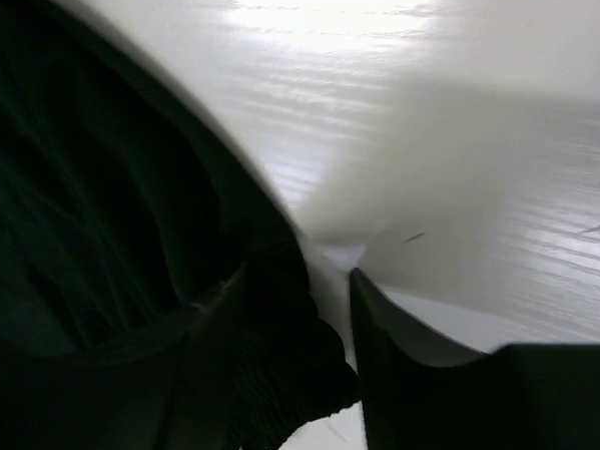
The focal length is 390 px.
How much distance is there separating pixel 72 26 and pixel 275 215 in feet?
0.341

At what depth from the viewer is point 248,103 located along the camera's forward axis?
0.437ft

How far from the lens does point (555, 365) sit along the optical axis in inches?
1.25

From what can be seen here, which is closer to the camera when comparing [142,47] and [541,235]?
[541,235]

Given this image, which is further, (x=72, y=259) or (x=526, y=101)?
(x=72, y=259)

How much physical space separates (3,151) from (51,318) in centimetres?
11.4

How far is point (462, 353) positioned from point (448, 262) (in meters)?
0.062

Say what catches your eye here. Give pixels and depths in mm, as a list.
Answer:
- shorts (283, 368): 166 mm

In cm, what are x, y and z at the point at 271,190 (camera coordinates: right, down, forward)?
(-1.0, -1.3, 14.7)

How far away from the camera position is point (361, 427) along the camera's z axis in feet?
0.643

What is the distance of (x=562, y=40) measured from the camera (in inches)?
3.43

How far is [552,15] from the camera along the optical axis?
0.086 meters

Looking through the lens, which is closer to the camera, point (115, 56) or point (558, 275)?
point (558, 275)

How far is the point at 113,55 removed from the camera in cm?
14.6

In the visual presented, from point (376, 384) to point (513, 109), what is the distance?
7.7 cm

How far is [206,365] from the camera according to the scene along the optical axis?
97mm

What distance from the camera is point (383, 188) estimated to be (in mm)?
126

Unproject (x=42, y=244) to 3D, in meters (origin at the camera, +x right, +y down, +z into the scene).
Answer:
(-0.144, 0.011, 0.223)
